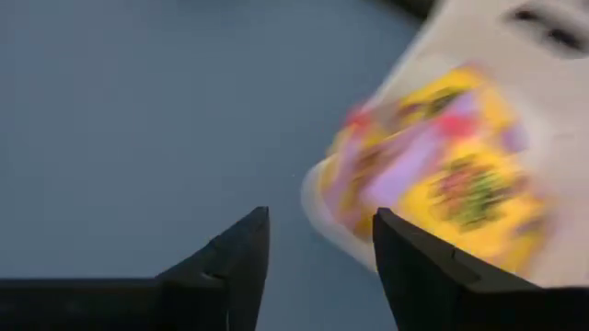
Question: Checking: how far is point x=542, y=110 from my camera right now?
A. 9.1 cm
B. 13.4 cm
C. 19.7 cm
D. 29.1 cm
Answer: C

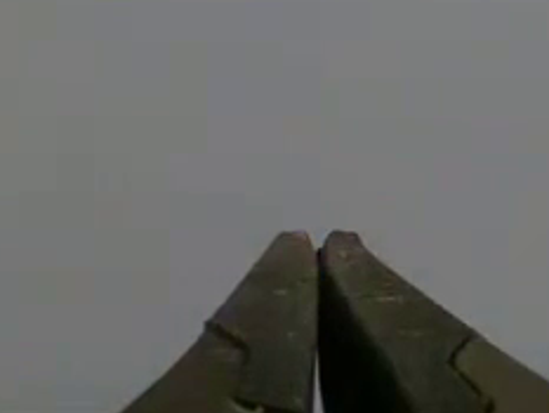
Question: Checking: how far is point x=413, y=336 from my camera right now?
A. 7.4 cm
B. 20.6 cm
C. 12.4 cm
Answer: A

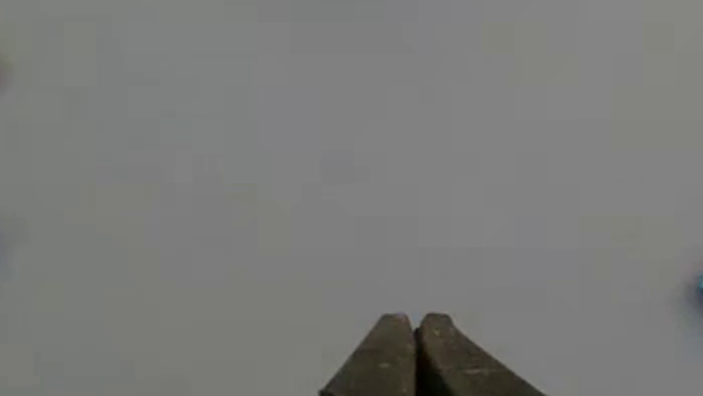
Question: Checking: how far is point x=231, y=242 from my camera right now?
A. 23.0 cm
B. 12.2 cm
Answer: A

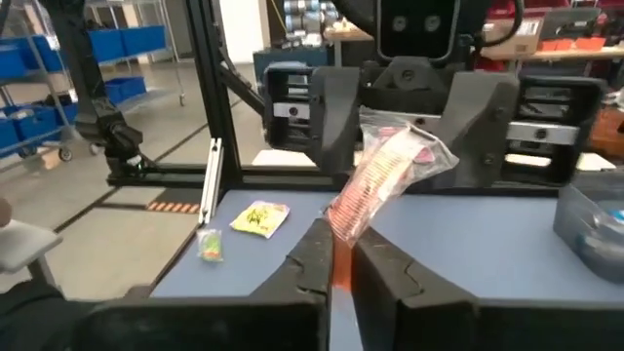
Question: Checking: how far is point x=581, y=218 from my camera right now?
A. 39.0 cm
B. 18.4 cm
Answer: A

